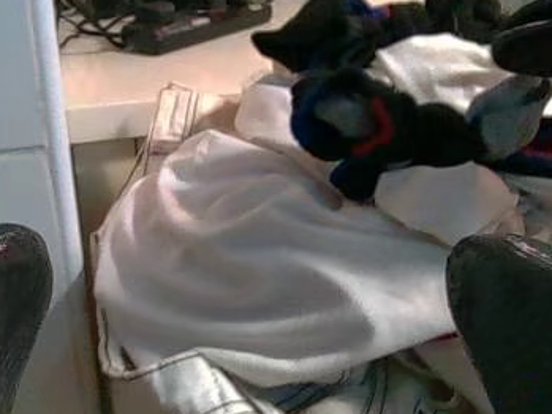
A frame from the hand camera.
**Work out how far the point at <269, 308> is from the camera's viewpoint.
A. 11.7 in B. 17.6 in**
A

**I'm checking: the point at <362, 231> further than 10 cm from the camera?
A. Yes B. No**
A

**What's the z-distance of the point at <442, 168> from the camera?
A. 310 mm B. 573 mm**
A

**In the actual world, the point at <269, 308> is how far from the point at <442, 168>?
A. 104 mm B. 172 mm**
A

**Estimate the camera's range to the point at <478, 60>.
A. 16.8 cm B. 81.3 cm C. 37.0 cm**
C

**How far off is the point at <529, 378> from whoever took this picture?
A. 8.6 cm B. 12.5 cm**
A

